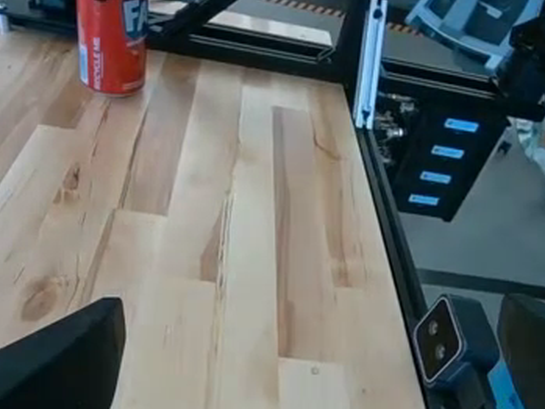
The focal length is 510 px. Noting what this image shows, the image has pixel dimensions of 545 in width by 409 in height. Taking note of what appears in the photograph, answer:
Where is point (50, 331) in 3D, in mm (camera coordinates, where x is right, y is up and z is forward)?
(-38, -22, 86)

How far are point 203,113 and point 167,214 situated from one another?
0.570ft

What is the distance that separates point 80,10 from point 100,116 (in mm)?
99

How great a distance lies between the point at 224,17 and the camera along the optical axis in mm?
740

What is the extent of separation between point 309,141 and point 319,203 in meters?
0.106

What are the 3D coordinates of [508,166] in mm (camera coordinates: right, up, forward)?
(1174, 189, 2539)

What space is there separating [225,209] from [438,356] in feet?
0.672

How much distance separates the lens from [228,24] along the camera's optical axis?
28.29 inches

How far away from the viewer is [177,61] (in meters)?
0.630

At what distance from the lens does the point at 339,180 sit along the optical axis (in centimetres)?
50.1

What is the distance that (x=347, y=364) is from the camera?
330 mm

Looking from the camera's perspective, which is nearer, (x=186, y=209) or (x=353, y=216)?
(x=186, y=209)

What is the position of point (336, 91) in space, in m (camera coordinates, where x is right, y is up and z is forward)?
(0.082, 0.144, 0.660)

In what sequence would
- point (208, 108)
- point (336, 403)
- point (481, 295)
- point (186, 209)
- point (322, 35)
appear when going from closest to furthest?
point (336, 403), point (186, 209), point (208, 108), point (322, 35), point (481, 295)

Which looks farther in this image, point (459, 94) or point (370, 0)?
point (459, 94)

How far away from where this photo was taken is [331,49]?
0.700m

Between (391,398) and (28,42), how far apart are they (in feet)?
1.792

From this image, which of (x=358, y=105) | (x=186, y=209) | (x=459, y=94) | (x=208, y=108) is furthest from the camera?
(x=459, y=94)

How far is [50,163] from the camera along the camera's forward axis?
42.9 cm

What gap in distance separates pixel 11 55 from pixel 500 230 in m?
1.967

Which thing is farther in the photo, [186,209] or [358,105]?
[358,105]

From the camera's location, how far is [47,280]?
1.096 feet

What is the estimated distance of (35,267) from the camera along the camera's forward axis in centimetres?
33.9
